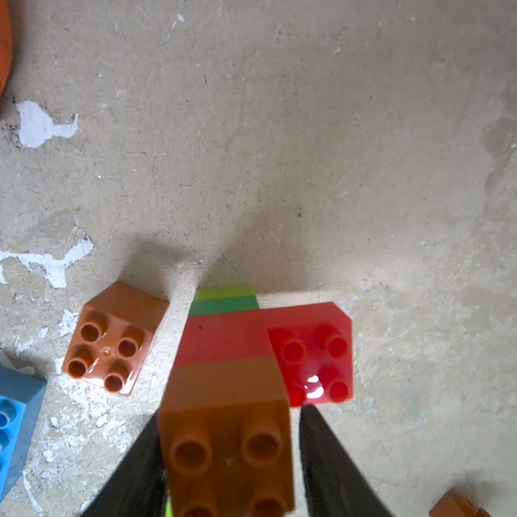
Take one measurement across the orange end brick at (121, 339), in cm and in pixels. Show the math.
Physical size ≈ 3.1 cm
Endpoints: (78, 321), (147, 351)
Apparent size = √((147 - 78)² + (351 - 321)²) = 75 px
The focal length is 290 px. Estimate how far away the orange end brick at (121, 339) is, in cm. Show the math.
Depth = focal length · physical size / apparent size = 290 · 3.1 / 75 = 12.0 cm
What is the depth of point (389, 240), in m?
0.16
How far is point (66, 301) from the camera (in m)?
0.16
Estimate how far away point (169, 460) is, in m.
0.07
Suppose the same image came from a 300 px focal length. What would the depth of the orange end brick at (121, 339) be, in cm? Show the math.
Depth = focal length · physical size / apparent size = 300 · 3.1 / 75 = 12.4 cm
